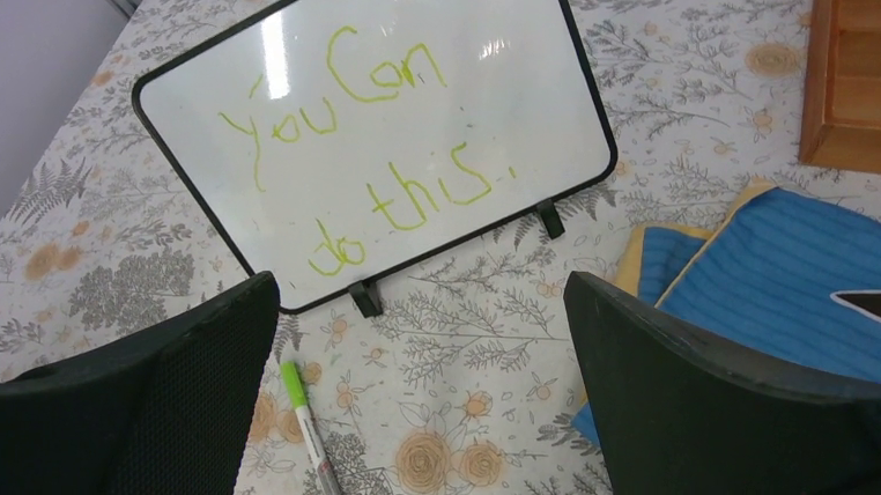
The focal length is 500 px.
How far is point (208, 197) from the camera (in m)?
0.373
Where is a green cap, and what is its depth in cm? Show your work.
Location: (290, 376)
Endpoints: (286, 363), (300, 406)
Span in the image = √((300 − 286)² + (406 − 363)²) = 45 px
Physical span ≈ 3.7 cm
Depth = focal length × physical span ÷ span in the image = 500 × 3.7 ÷ 45 = 41.1 cm
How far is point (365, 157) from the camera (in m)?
0.364
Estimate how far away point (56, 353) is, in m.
0.497
